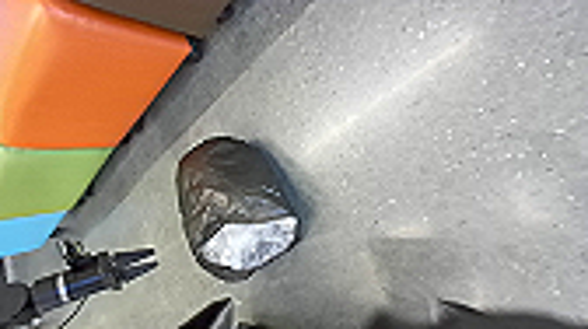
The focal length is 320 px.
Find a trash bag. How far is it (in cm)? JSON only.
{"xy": [243, 222], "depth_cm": 68.8}
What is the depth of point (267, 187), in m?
0.72
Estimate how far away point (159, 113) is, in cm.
119.4
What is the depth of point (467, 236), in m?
0.58
